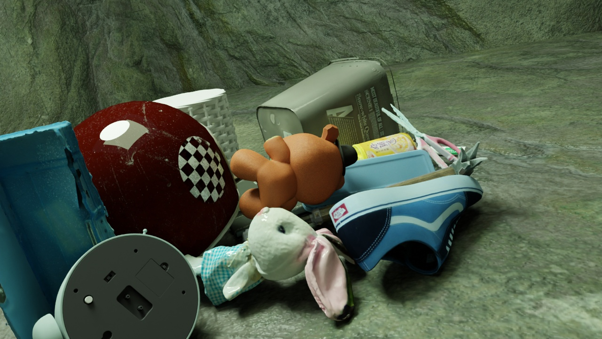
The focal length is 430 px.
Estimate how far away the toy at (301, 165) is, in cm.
58.1
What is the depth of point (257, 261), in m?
0.423
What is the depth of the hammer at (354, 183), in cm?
58.2
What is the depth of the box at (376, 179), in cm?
66.5
